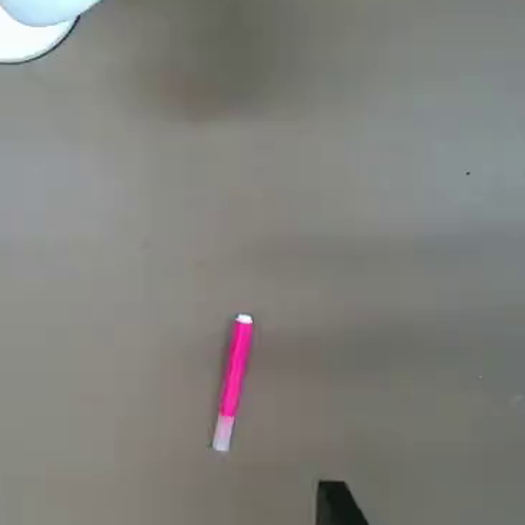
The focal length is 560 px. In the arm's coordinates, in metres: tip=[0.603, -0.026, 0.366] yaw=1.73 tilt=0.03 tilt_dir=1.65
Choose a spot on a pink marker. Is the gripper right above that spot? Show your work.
Pink marker: at (234, 383)
Spot straight below the gripper: (172, 312)
Error right in the image ≈ 0.058 m
Error up in the image ≈ -0.066 m
Image right, in the arm's axes = (cos(yaw), sin(yaw)) = (cos(1.73), sin(1.73)) = (-0.159, 0.987)
Image up, in the arm's axes = (-sin(yaw), cos(yaw)) = (-0.987, -0.159)
Move = error right × image right + error up × image up = 0.058 × (-0.159, 0.987) + (-0.066) × (-0.987, -0.159) = (0.056, 0.068) m
Goal = tip + move = (0.603, -0.026) + (0.056, 0.068) = (0.659, 0.042) m
Length of the move = √(0.056² + 0.068²) = 0.088 m
Lined up (within 0.02 m)? 0.088 ≥ 0.02, so no
